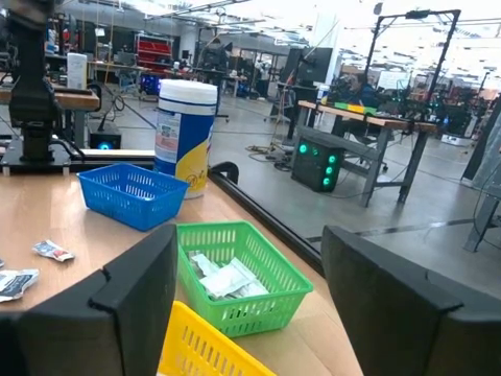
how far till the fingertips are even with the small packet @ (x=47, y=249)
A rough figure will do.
292 mm
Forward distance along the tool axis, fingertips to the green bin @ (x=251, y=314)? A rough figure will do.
178 mm
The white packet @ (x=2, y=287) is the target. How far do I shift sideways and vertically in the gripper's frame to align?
left 236 mm and down 169 mm
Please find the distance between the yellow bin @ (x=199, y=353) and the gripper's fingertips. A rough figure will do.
193 mm
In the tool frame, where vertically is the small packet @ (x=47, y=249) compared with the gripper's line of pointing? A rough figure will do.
down 174 mm
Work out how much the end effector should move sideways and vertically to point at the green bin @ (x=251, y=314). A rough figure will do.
right 26 mm and down 181 mm
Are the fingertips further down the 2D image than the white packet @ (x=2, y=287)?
no
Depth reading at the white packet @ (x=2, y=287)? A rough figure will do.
358 mm
